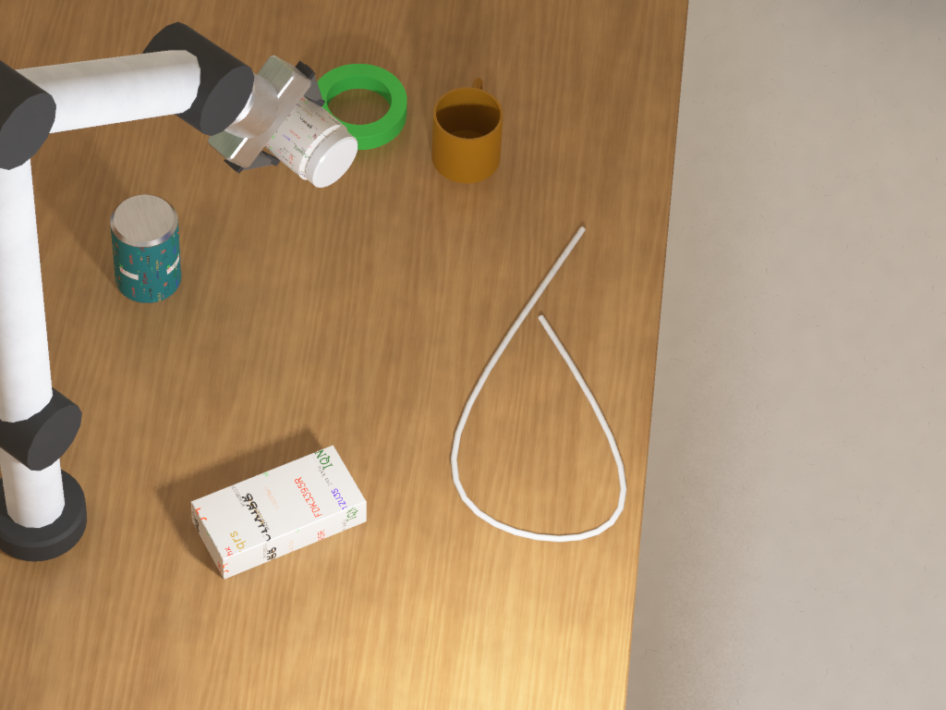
What's the depth of the jar at <313, 144> in this frame?
[A] 344cm
[B] 723cm
[C] 1521cm
Answer: [A] 344cm
How far does the camera sit from the mug at <466, 134>?
[A] 213cm
[B] 685cm
[C] 382cm
Answer: [C] 382cm
Let me know the depth of the box at <278, 511>.
[A] 346cm
[B] 75cm
[C] 35cm
[D] 161cm
Answer: [A] 346cm
300cm: is the spot at pixel <812, 81> farther than that from the camera?
[A] No
[B] Yes
Answer: [B] Yes
distance camera the spot at pixel <653, 542>
[A] 114cm
[B] 448cm
[C] 226cm
[D] 888cm
Answer: [B] 448cm
